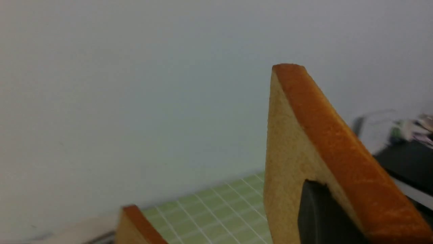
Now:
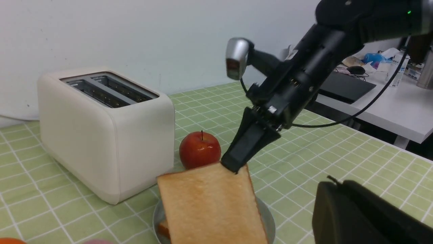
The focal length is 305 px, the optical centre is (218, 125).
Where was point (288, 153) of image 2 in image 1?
out of view
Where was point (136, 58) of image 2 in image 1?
[164, 153]
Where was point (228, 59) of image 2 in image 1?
moved
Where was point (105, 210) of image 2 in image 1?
out of view
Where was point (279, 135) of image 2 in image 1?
moved
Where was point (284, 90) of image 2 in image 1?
moved
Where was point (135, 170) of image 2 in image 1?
out of view
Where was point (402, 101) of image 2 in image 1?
out of view
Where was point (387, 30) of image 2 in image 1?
moved
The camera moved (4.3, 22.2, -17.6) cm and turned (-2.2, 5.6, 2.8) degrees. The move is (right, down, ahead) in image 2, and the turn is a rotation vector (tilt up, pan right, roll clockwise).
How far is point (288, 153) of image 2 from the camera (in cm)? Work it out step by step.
Match in image 1: out of view, so can't triangulate
Depth ≈ 72.9 cm
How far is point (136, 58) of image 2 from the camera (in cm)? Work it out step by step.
Match in image 1: (164, 153)
Lens distortion: small
With the camera's turn undone = (164, 153) rotated by (2.2, -5.6, -2.8) degrees = (134, 145)
Shift in y = 145 - 58 = 87 px
Pixels from centre = 145 - 125 = 20 px
Depth = (focal length * move down - pixels from centre * move ahead) / shift = (305 * 22.2 - 20 * (-17.6)) / 87 = (6771 - (-352)) / 87 = 7123 / 87 = 81.9 cm
